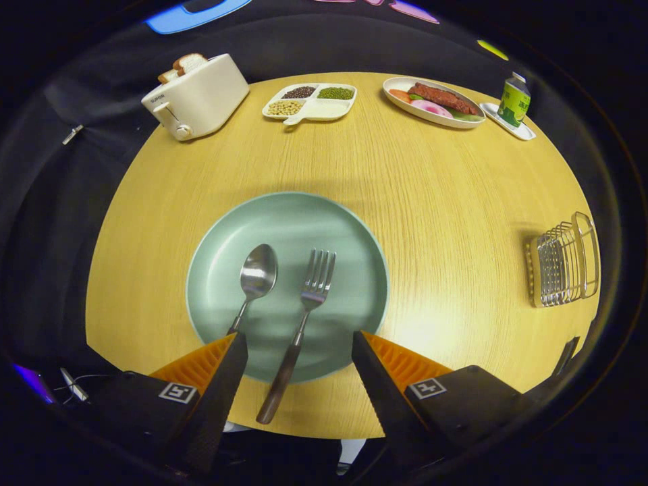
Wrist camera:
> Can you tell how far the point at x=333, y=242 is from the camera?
Around 8.9 in.
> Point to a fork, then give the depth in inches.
x=309, y=297, 8.1 in
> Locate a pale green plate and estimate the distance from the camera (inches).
x=335, y=229, 9.0 in
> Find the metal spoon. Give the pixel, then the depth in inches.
x=257, y=273, 8.4 in
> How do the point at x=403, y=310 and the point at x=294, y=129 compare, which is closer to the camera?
The point at x=403, y=310.
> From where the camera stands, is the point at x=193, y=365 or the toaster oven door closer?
Not found.
